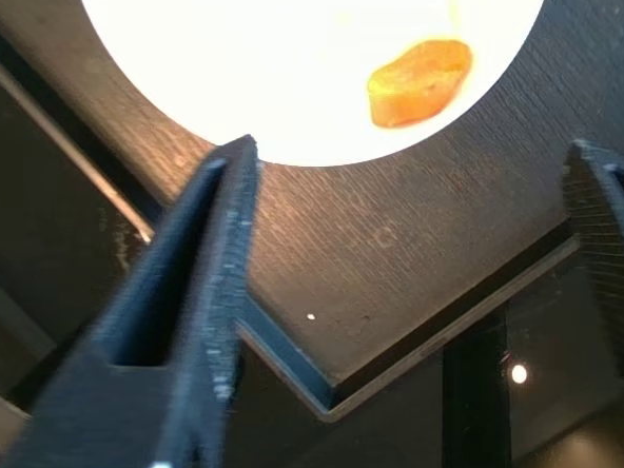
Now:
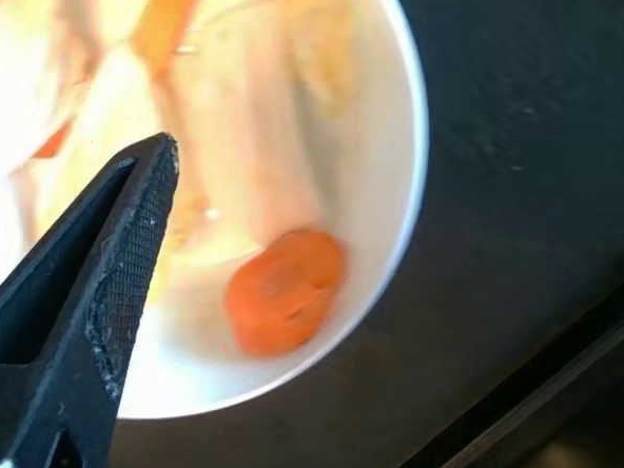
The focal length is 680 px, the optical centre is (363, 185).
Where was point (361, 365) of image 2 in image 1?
[462, 181]
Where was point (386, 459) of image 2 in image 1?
[474, 270]
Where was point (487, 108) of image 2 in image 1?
out of view
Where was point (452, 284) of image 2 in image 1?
[550, 112]
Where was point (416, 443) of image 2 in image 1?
[502, 257]
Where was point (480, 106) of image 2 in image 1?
out of view
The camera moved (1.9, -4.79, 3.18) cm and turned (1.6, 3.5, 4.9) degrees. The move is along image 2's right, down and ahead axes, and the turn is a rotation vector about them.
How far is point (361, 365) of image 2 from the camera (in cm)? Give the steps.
Same point in image 1: (462, 181)
Lens distortion: small
Without the rotation = (462, 181) rotated by (-1.6, -3.5, -4.9) degrees = (420, 193)
Disparity in y = 193 − 365 = -172 px
Pixels from centre = 193 − 185 = 8 px
Depth = (focal length × move down − pixels from centre × move ahead) ÷ disparity = (680 × (-4.79) − 8 × 3.18) ÷ (-172) = (-3257.2 − 25.44) ÷ (-172) = -3282.64 ÷ (-172) = 19.1 cm
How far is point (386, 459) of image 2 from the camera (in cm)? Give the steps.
Same point in image 1: (474, 270)
Lens distortion: small
Without the rotation = (474, 270) rotated by (-1.6, -3.5, -4.9) degrees = (440, 281)
Disparity in y = 281 − 459 = -178 px
Pixels from centre = 281 − 185 = 96 px
Depth = (focal length × move down − pixels from centre × move ahead) ÷ disparity = (680 × (-4.79) − 96 × 3.18) ÷ (-178) = (-3257.2 − 305.28) ÷ (-178) = -3562.48 ÷ (-178) = 20.0 cm
